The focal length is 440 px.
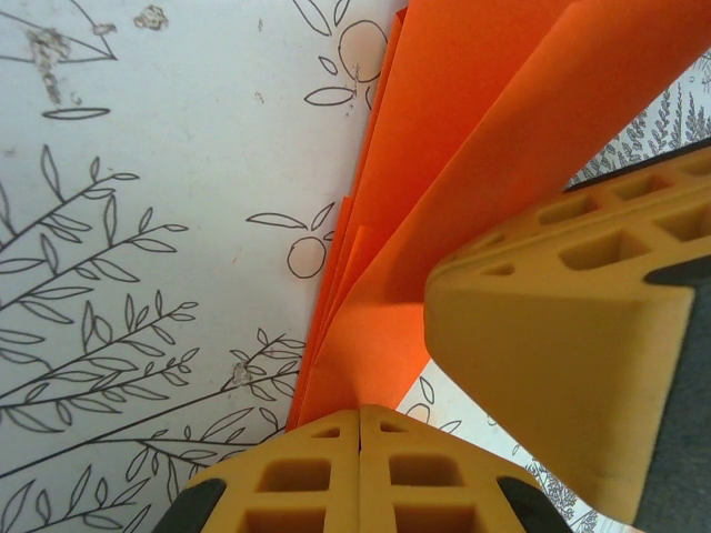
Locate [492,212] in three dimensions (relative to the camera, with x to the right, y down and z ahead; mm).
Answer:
(28, -11, 86)

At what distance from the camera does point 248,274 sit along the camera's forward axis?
3.06 inches

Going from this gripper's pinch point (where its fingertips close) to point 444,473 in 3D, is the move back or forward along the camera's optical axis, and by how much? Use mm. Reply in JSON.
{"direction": "back", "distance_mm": 22}

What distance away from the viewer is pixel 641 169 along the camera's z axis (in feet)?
0.27

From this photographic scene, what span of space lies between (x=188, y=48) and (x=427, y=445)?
0.07 metres

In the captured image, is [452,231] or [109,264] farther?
[452,231]

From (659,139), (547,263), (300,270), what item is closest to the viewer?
(547,263)

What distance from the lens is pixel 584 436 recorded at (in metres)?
0.06

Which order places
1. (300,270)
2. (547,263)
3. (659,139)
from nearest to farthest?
(547,263) → (300,270) → (659,139)

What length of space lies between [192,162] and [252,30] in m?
0.03

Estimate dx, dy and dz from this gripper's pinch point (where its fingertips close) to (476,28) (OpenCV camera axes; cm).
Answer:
(2.5, -8.7, 0.1)

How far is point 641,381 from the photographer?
50 millimetres

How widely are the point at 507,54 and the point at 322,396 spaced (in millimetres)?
87

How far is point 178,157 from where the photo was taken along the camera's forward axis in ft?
0.22

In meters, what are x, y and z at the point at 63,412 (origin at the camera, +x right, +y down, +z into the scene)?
(-0.042, 0.021, 0.063)

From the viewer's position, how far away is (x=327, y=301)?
0.284 feet

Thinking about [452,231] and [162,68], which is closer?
[162,68]

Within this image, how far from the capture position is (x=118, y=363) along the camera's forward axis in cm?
6.7

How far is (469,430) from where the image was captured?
0.12 meters

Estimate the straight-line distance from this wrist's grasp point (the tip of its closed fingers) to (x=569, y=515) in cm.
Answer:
12.3

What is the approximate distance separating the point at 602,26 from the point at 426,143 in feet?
0.12

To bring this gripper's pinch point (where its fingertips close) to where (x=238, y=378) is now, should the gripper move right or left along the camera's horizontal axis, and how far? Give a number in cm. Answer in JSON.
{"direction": "left", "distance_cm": 2.2}

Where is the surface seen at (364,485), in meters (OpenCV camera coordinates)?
(0.002, 0.031, 0.062)

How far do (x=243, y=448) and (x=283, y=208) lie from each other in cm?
4.5

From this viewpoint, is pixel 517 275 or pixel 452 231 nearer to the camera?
pixel 517 275

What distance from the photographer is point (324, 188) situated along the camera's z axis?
3.33 inches

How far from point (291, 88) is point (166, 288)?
0.134 ft
